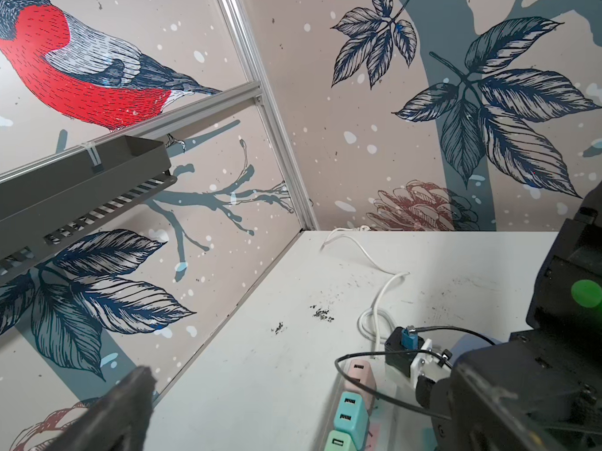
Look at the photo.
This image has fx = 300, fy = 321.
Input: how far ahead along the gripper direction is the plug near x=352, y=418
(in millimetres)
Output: 134
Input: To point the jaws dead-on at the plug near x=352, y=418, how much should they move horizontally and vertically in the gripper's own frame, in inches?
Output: 2.4 to the right, then 9.9 down
